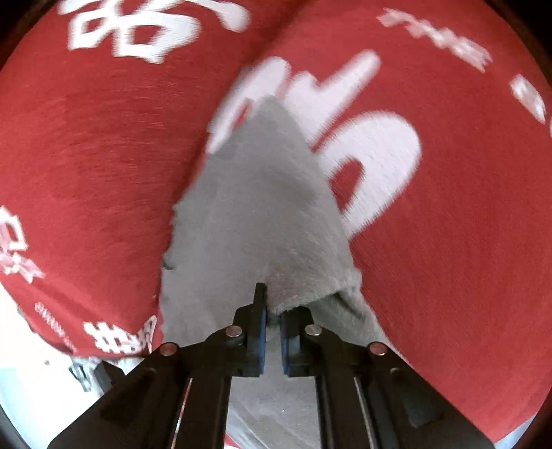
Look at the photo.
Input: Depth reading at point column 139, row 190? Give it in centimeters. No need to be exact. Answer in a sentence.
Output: The camera is 21 centimetres from point column 139, row 190.
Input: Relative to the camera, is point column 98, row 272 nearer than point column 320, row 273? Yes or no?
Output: No.
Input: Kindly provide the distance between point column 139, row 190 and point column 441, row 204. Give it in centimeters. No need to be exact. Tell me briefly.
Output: 28 centimetres or so.
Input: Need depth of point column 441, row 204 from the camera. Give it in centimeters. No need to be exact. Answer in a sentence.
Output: That's 9 centimetres.
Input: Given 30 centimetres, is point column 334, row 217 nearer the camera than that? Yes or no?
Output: Yes.
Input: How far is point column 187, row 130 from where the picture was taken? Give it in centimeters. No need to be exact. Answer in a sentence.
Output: Its depth is about 19 centimetres.
